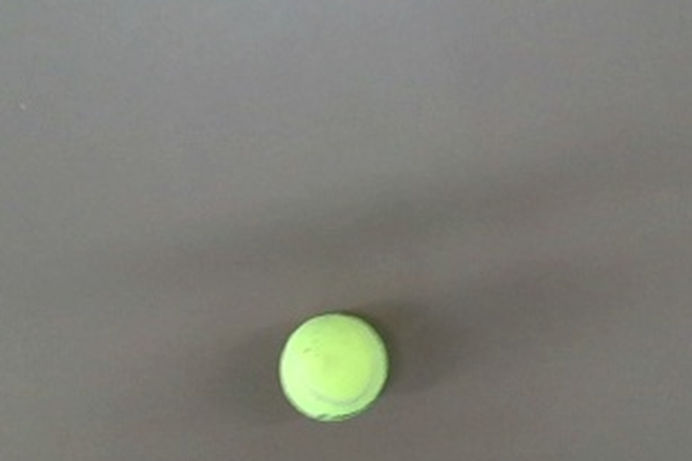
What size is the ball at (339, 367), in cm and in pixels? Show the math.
True size: about 6.5 cm
Endpoints: (279, 367), (386, 367)
Apparent size = 386 - 279 = 107 px
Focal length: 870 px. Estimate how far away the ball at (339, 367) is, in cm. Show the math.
Distance = focal length * true size / apparent size = 870 * 6.5 / 107 = 52.9 cm
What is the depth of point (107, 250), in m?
0.563
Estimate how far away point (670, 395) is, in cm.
57.7
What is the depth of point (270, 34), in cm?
53.8
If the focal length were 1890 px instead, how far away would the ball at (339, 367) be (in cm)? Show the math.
Distance = focal length * true size / apparent size = 1890 * 6.5 / 107 = 114.8 cm
